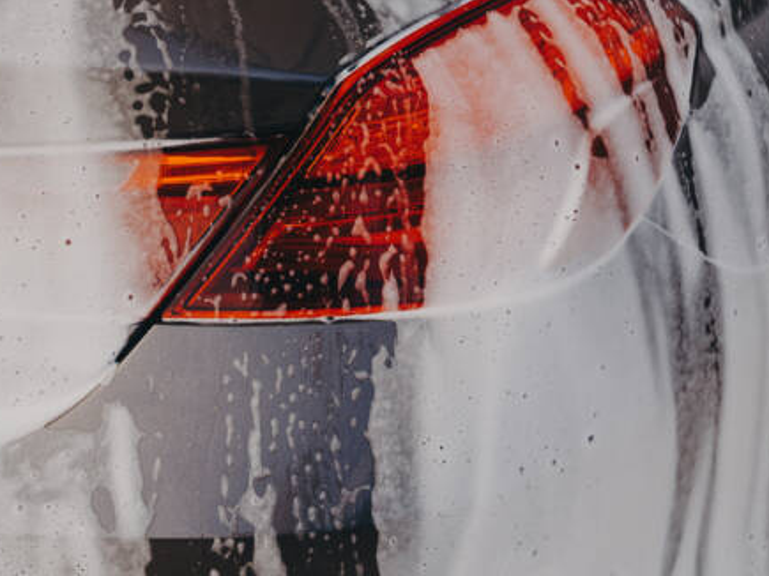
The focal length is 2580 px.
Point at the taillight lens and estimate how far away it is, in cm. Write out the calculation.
Position in the image: (467, 156)
Edges: (165, 315), (690, 23)
Apparent span = √((690 − 165)² + (315 − 23)²) = 601 px
Physical span ≈ 37.0 cm
Depth = focal length × physical span / apparent span = 2580 × 37.0 / 601 = 158.8 cm
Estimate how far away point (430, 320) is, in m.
1.569
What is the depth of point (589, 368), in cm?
162.7
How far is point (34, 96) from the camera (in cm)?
148.7
